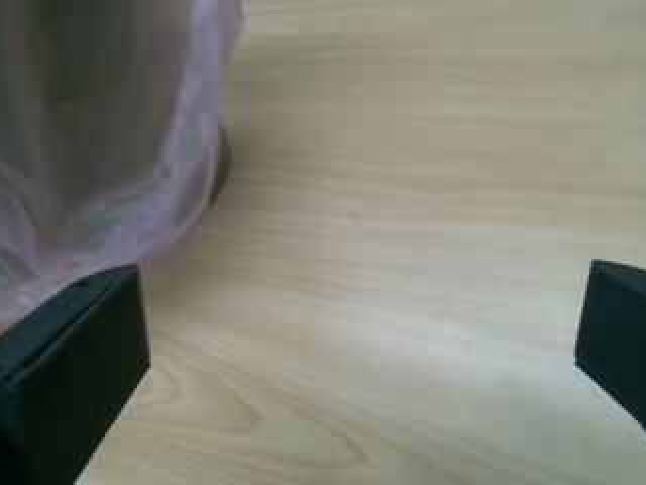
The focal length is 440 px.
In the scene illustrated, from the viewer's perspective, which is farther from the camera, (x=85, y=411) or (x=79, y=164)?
(x=79, y=164)

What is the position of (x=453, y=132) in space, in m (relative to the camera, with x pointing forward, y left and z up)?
(0.233, -0.069, 0.059)

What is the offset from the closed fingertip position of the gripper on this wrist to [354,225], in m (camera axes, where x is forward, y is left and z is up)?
(0.095, -0.006, 0.015)

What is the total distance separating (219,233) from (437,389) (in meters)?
0.130

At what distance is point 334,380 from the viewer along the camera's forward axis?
15.9 centimetres

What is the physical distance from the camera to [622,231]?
0.172m

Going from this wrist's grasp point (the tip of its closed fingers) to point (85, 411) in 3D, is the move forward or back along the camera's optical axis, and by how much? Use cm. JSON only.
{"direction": "back", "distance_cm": 4.3}

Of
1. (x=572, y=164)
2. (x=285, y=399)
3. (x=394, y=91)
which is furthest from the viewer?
(x=394, y=91)

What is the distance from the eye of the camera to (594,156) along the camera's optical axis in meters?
0.200

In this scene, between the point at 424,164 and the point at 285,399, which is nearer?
the point at 285,399

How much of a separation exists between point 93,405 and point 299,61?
0.988ft

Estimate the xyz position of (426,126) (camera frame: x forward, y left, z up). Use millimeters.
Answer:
(242, -57, 64)

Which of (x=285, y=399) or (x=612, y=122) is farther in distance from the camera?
(x=612, y=122)

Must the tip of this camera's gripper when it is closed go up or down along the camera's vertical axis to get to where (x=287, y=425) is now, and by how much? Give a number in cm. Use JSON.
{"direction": "down", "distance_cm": 5.7}

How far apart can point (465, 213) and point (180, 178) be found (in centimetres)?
12.7

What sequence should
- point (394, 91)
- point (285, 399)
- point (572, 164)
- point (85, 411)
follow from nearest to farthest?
point (85, 411), point (285, 399), point (572, 164), point (394, 91)

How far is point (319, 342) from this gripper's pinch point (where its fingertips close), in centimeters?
6.8

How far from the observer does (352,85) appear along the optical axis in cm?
28.6

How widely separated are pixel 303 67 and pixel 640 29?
20.9 cm

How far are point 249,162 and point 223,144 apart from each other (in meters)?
0.020

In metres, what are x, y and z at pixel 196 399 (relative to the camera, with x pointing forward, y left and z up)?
(0.167, 0.048, -0.060)

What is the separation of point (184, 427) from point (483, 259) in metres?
0.132

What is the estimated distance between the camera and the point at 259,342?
0.177 m

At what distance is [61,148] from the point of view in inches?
6.40

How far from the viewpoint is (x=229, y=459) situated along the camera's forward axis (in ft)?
0.491

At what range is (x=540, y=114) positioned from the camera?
22.7 centimetres

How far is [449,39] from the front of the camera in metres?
0.296
